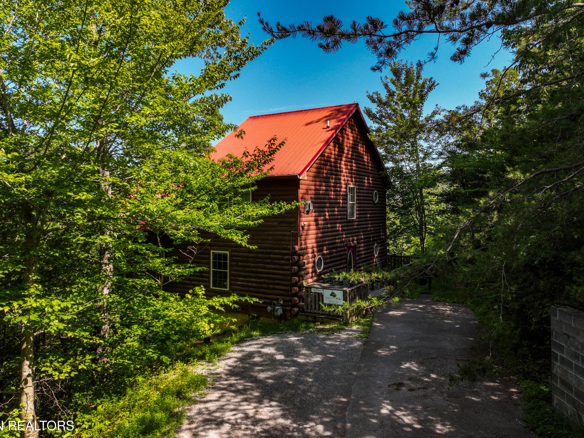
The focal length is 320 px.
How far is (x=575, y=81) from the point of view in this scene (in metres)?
5.70

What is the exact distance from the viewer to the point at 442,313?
1312 centimetres

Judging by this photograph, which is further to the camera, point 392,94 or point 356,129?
point 392,94

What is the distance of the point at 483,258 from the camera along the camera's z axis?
196 inches

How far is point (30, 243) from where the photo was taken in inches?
236

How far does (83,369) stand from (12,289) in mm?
3493

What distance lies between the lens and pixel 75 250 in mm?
7654

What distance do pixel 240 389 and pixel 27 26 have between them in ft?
28.5

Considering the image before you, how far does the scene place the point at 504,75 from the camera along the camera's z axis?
5.57m

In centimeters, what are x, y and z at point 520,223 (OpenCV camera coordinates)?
(340, 6, 483)

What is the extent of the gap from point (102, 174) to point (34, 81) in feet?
8.80

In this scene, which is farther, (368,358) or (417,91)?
(417,91)

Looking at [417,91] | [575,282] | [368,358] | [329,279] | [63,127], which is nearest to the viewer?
[63,127]

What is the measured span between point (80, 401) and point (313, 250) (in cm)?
895

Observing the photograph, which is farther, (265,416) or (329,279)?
(329,279)

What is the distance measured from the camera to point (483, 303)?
1118cm

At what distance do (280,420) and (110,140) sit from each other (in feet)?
24.1

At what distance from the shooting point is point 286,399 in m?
7.01

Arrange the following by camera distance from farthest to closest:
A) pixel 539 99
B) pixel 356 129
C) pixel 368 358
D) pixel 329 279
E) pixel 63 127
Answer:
1. pixel 356 129
2. pixel 329 279
3. pixel 368 358
4. pixel 539 99
5. pixel 63 127

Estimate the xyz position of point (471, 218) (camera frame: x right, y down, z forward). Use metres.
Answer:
(2.92, -0.01, 5.26)

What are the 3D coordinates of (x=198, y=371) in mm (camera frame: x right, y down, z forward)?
(-2429, 3950, 8389)

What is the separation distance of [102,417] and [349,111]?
14451mm

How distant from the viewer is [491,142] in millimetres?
7983
